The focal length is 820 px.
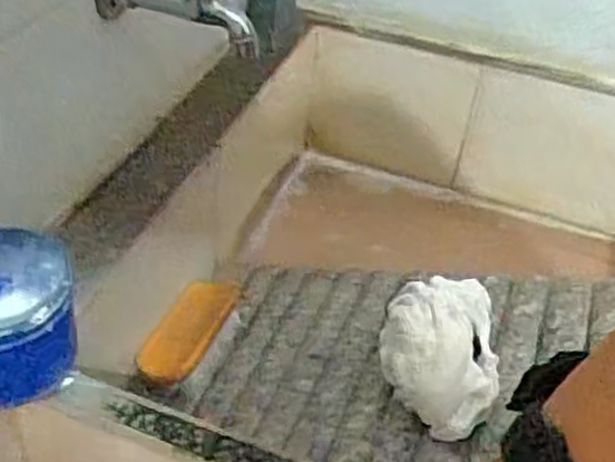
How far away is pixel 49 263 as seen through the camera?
0.55 metres

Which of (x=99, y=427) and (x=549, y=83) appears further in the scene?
(x=549, y=83)

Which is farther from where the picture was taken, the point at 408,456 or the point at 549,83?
the point at 549,83

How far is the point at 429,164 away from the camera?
103.5 centimetres

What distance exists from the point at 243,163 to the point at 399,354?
0.55m

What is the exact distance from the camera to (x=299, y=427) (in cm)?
65.2

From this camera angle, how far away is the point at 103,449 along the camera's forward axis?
20.93 inches

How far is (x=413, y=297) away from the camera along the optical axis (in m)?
0.64

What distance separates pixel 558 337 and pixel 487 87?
1.228 ft

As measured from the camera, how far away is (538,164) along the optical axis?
39.46 inches

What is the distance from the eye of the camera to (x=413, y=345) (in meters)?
0.61

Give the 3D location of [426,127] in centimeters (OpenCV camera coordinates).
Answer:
(14.6, -12.7, 101.1)

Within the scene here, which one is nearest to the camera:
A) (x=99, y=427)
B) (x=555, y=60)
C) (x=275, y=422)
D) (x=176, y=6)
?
(x=99, y=427)

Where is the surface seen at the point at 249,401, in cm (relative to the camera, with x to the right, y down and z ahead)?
(-5.0, 14.5, 69.5)

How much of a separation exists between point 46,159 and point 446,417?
37.0 cm

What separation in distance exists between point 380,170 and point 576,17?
11.38 inches

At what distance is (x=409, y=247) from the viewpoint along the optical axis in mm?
1008

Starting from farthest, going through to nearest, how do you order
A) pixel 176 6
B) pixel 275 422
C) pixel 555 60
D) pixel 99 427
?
pixel 555 60 → pixel 275 422 → pixel 176 6 → pixel 99 427

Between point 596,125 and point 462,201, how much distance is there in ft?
0.61

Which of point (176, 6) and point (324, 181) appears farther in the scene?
point (324, 181)

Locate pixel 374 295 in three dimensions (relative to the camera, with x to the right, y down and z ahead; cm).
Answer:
(6.3, 6.0, 77.3)

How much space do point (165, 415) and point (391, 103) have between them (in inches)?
22.47

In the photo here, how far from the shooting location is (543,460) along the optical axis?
330 mm
